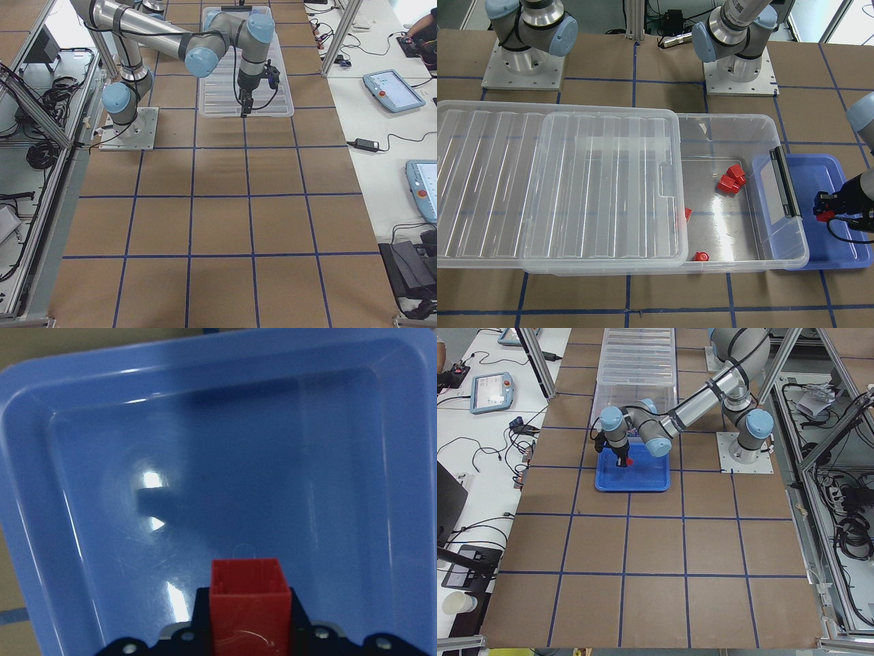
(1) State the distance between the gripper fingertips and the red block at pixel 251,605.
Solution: 0.038 m
